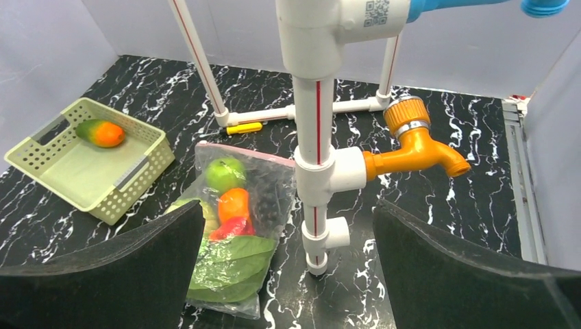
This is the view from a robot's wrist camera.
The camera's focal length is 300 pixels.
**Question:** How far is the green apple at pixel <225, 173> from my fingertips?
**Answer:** ~422 millimetres

